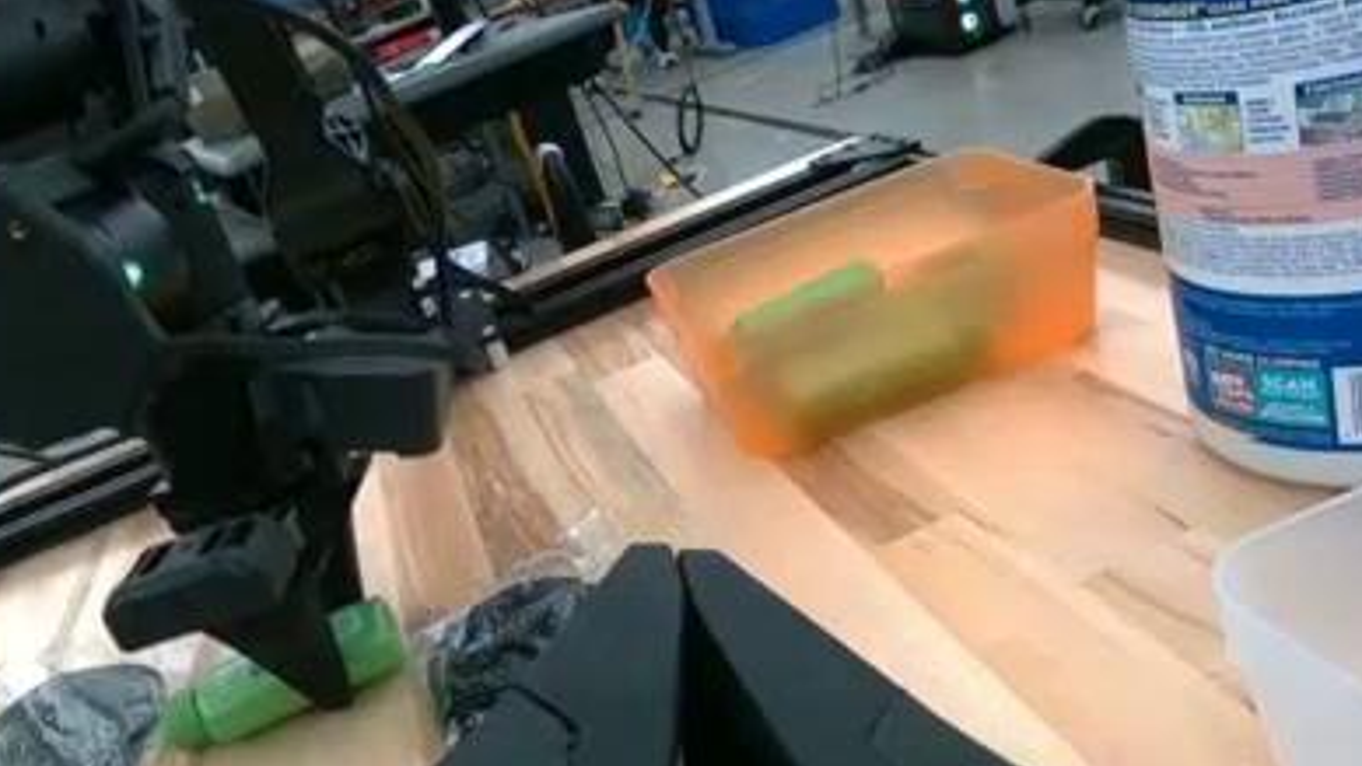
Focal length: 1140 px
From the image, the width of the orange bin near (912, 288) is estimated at 7.1 in.
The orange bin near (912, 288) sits 18.7 in from the camera.
